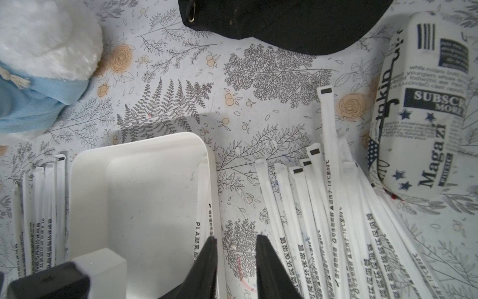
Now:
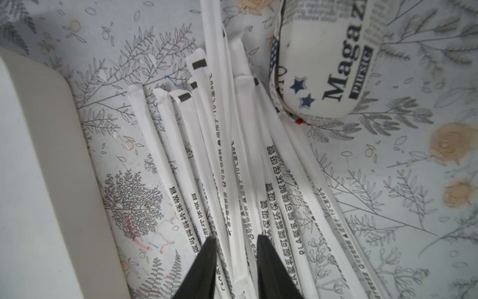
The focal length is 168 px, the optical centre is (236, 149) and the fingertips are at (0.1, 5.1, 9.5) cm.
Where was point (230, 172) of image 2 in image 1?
[338, 231]
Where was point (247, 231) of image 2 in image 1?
[350, 285]
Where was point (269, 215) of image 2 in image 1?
[372, 273]
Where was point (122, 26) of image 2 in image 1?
[256, 122]
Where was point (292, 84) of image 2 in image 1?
[394, 174]
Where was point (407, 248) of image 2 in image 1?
out of view
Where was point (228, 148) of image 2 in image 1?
[337, 212]
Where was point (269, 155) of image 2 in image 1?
[368, 221]
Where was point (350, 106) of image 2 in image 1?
[439, 191]
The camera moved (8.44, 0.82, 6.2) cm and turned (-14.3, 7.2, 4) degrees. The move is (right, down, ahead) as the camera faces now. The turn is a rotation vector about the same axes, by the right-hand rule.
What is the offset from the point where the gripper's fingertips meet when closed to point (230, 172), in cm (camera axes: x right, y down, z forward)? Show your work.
Match in image 1: (338, 231)
Lens distortion: small
Without the rotation = (338, 231) rotated by (14.3, -7.2, -4) degrees = (308, 175)
Parallax in x = 308 - 230 = 78 px
Pixels from centre = 308 - 236 = 72 px
Depth = (focal length * move right - pixels from centre * move ahead) / parallax = (168 * 8.44 - 72 * 6.2) / 78 = (1417.92 - 446.4) / 78 = 971.52 / 78 = 12.5 cm
Right of the camera = (x - centre x) * depth / focal length = (230 - 236) * 12.5 / 168 = -0.4 cm
Down from the camera = (y - centre y) * depth / focal length = (172 - 149) * 12.5 / 168 = 1.7 cm
Offset = (right, down, depth) - fingertips = (-0.4, 1.7, 12.5) - (0.1, 5.1, 9.5) = (-0.5, -3.4, 3.0) cm
Is that point where the fingertips would close? no
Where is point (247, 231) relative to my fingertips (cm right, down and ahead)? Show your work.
Match in image 1: (350, 285)
Lens distortion: small
Without the rotation = (350, 285) rotated by (14.3, -7.2, -4) degrees = (315, 214)
Parallax in x = 315 - 247 = 68 px
Pixels from centre = 315 - 236 = 79 px
Depth = (focal length * move right - pixels from centre * move ahead) / parallax = (168 * 8.44 - 79 * 6.2) / 68 = (1417.92 - 489.8) / 68 = 928.12 / 68 = 13.6 cm
Right of the camera ≈ 0.9 cm
Down from the camera ≈ 6.2 cm
Offset = (right, down, depth) - fingertips = (0.9, 6.2, 13.6) - (0.1, 5.1, 9.5) = (0.8, 1.1, 4.1) cm
Is that point where the fingertips would close? no
